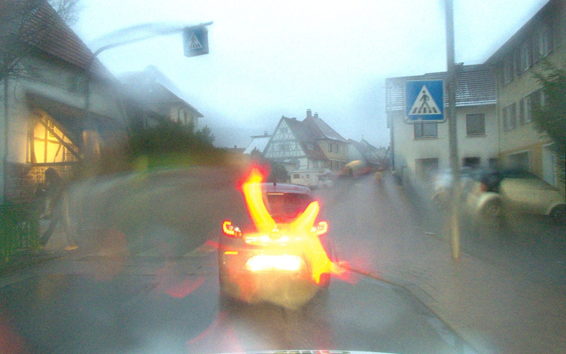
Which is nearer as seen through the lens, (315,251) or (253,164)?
(315,251)

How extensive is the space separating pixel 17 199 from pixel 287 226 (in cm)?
1806

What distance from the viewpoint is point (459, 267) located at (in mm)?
7919

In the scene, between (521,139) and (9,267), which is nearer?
(9,267)

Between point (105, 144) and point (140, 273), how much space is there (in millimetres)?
10311

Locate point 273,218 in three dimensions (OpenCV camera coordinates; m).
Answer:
(-0.19, 0.56, 6.26)

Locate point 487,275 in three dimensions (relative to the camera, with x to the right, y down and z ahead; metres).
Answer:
(3.01, 1.46, 7.17)

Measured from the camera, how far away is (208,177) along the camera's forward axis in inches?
1071

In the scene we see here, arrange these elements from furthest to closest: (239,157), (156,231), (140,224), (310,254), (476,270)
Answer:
(239,157)
(140,224)
(156,231)
(476,270)
(310,254)

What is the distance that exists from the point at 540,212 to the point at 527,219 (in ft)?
1.52

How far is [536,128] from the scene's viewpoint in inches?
475

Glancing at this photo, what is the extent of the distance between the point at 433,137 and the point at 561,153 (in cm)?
2192

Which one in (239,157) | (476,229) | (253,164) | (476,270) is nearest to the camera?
(476,270)

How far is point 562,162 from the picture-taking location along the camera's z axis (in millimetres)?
11451

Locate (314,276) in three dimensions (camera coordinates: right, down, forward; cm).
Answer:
(35, 127, 621)

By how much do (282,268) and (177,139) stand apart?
20773 mm

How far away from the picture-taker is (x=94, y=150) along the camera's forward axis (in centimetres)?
1719

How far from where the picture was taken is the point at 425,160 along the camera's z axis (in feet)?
110

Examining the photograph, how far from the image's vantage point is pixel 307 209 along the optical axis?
631 centimetres

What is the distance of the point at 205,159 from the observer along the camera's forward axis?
87.9ft

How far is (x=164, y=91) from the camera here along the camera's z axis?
180ft

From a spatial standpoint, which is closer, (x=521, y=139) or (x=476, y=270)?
(x=476, y=270)

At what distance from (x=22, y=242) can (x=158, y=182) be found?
52.4 ft
